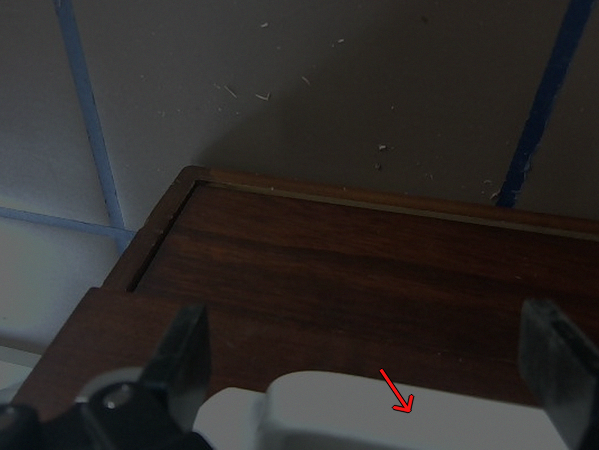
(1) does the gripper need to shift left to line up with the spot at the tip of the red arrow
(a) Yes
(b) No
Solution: b
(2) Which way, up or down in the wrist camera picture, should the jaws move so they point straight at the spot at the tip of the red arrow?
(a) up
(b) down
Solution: b
